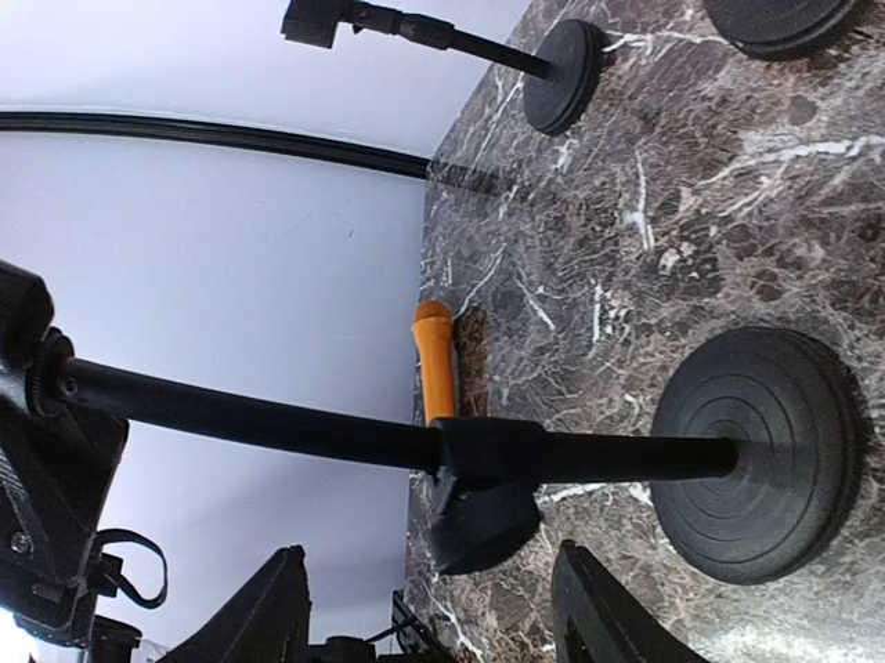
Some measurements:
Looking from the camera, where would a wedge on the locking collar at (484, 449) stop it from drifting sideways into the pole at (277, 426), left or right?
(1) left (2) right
(1) left
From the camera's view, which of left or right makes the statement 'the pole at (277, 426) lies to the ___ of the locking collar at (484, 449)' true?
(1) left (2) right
(1) left
